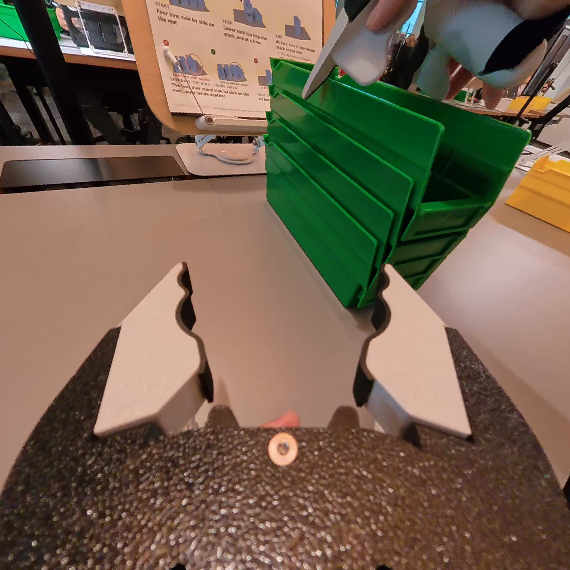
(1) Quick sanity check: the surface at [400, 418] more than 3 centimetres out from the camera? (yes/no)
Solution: yes
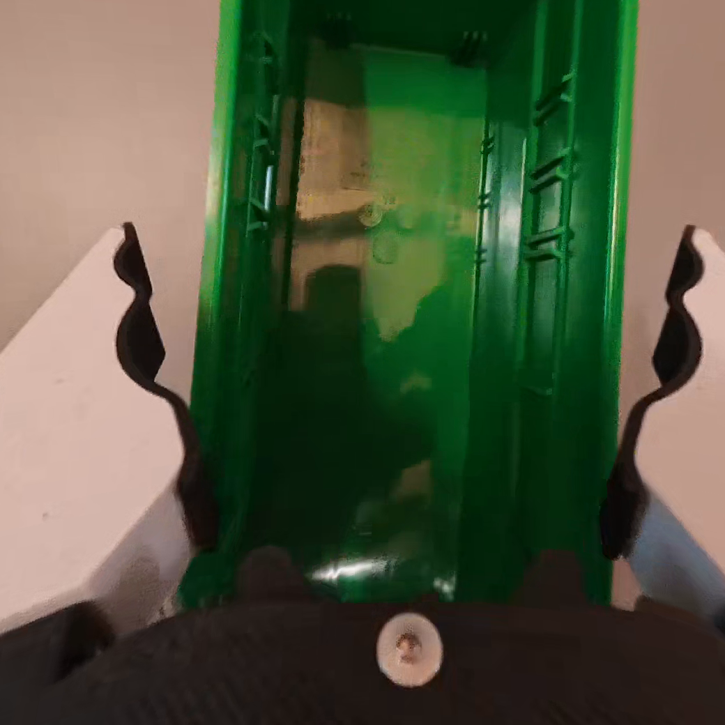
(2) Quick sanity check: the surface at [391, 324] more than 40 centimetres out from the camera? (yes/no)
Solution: no
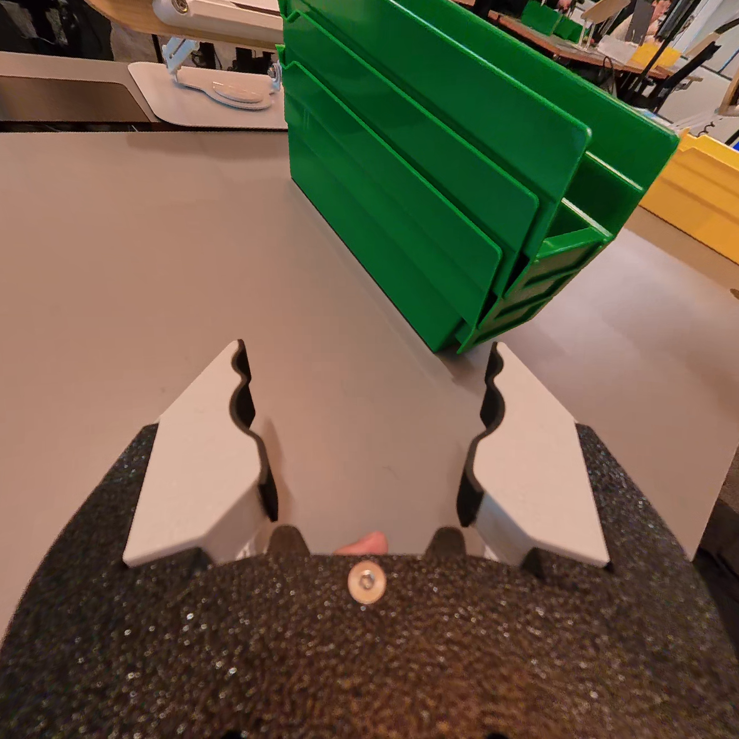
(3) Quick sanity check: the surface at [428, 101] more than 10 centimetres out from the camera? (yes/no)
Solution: yes
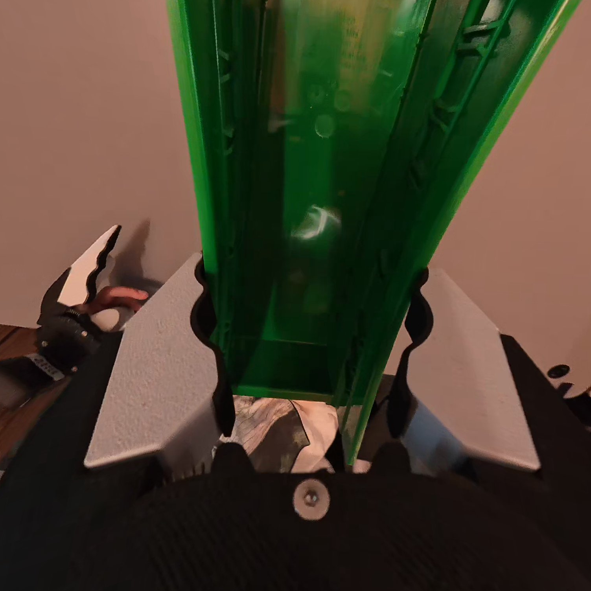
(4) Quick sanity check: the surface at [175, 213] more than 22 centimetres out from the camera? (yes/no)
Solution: yes
